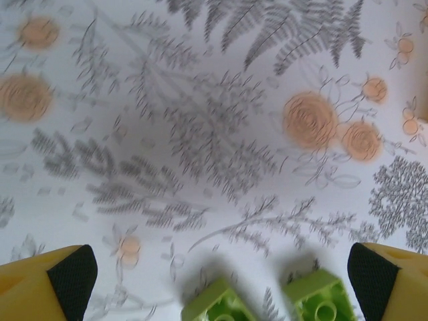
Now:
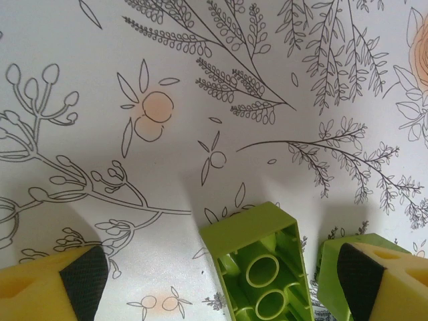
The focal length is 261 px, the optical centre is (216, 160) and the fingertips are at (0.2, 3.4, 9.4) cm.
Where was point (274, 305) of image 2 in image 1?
out of view
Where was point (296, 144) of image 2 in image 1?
[228, 229]
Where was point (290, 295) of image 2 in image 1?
out of view
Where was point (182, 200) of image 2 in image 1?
[165, 294]
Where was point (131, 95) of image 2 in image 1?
[113, 247]
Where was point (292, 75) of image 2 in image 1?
[204, 191]
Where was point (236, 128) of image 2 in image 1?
[182, 236]
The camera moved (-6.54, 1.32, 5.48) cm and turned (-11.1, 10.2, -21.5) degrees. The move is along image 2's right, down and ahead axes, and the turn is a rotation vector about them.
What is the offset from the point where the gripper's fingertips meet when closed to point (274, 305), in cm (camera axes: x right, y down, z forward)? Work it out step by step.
Match in image 1: out of view, so can't triangulate
Depth ≈ 10.2 cm
Right of the camera = (x − centre x) × depth ÷ focal length = (274 − 216) × 10.2 ÷ 261 = 2.3 cm
Down from the camera = (y − centre y) × depth ÷ focal length = (305 − 160) × 10.2 ÷ 261 = 5.7 cm
From the fingertips = (right, down, depth) − fingertips = (2.3, 5.7, 10.2) − (0.2, 3.4, 9.4) = (2.1, 2.3, 0.8) cm
Is that point where the fingertips would close? no
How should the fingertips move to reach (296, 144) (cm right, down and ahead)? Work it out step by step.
Match in image 1: (228, 229)
Lens distortion: small
Corrected for the turn = (228, 229) rotated by (11.1, -10.2, 21.5) degrees = (166, 170)
Shift in x = 166 − 296 = -130 px
Pixels from centre = 166 − 216 = -50 px
Depth = (focal length × move right − pixels from centre × move ahead) ÷ shift = (261 × (-6.54) − (-50) × 5.48) ÷ (-130) = (-1706.94 − (-274)) ÷ (-130) = -1432.94 ÷ (-130) = 11.0 cm
Right of the camera = (x − centre x) × depth ÷ focal length = (296 − 216) × 11.0 ÷ 261 = 3.4 cm
Down from the camera = (y − centre y) × depth ÷ focal length = (144 − 160) × 11.0 ÷ 261 = -0.7 cm
From the fingertips = (right, down, depth) − fingertips = (3.4, -0.7, 11.0) − (0.2, 3.4, 9.4) = (3.2, -4.1, 1.6) cm
Is that point where the fingertips would close? no
